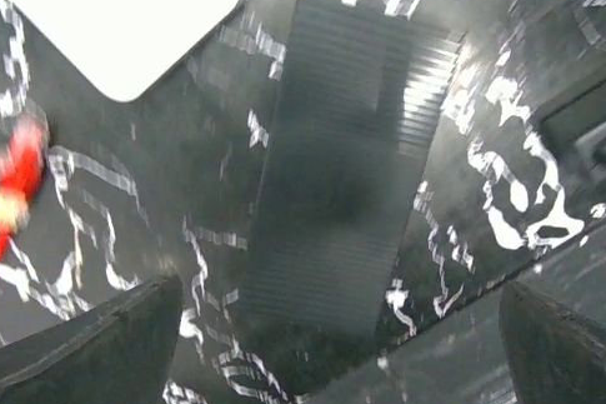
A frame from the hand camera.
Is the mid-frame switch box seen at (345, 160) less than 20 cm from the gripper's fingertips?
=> yes
